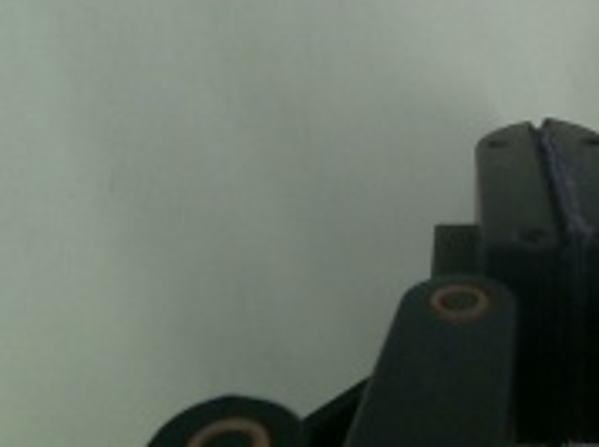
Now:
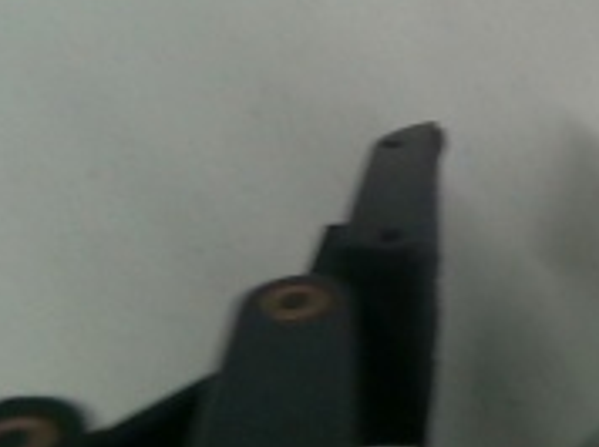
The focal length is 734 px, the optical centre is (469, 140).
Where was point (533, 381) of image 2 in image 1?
out of view
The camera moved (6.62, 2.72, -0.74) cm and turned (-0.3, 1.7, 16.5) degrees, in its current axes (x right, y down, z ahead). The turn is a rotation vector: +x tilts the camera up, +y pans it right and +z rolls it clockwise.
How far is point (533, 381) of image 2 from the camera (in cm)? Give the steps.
Match in image 1: out of view, so can't triangulate
Depth by eye ≈ 12.3 cm
